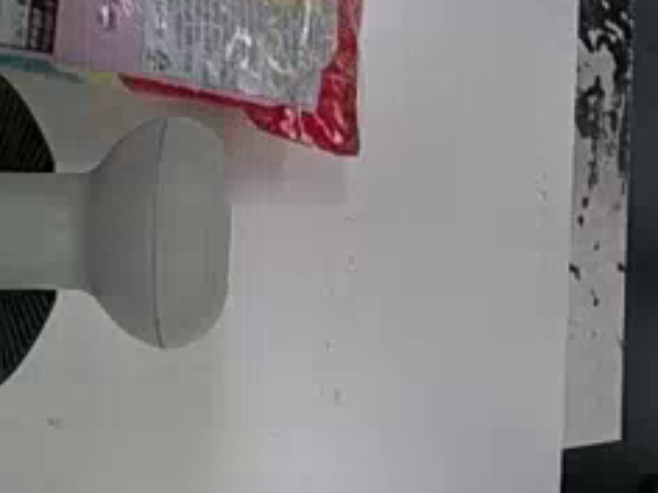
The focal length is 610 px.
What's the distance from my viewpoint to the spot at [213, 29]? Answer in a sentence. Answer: The spot at [213, 29] is at a depth of 25.9cm.
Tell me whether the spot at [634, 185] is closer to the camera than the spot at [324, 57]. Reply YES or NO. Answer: NO
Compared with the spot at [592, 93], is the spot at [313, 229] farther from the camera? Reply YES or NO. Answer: NO
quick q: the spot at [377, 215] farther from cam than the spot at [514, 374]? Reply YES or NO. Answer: NO
